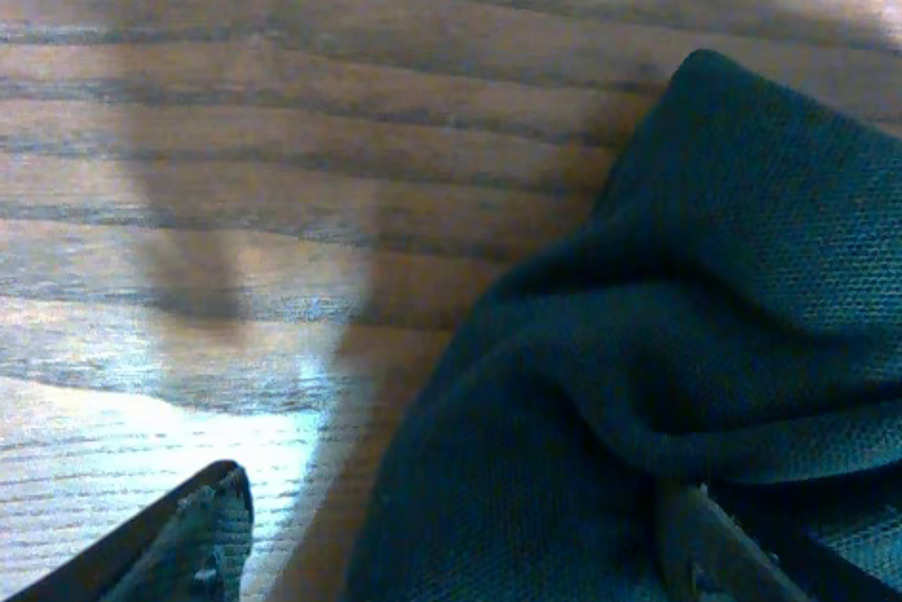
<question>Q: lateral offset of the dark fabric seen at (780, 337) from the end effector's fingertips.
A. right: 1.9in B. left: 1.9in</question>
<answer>A</answer>
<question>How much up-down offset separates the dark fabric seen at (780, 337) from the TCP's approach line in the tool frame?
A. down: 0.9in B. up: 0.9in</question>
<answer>B</answer>
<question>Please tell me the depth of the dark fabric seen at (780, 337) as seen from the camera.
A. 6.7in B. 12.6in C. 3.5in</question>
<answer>C</answer>
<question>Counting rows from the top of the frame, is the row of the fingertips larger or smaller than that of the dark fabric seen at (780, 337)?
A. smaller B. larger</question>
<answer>B</answer>
